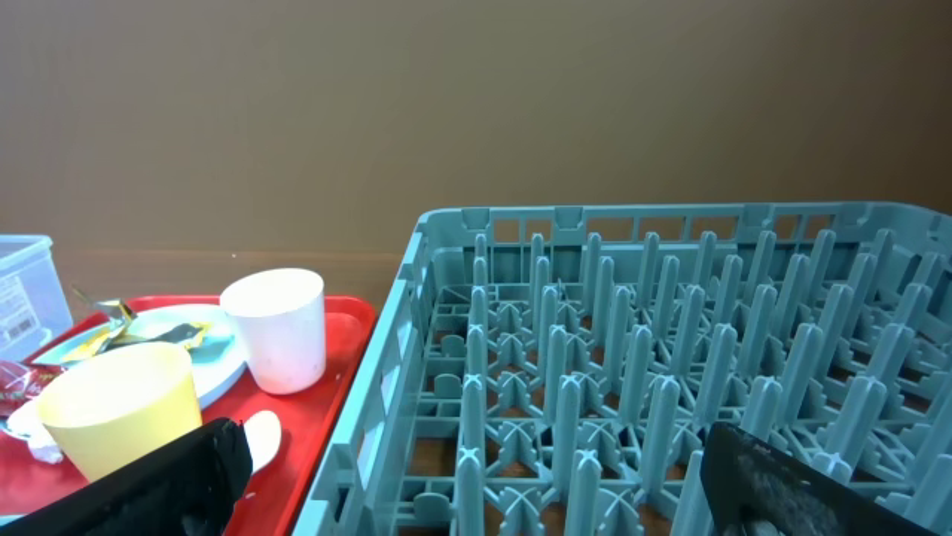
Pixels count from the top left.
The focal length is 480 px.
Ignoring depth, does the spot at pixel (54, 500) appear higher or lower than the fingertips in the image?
lower
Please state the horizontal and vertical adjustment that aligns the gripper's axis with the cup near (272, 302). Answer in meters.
0.155 m left and 0.109 m down
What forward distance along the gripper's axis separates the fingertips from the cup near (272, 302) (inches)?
10.0 in
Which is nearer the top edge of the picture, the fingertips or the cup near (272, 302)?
the cup near (272, 302)
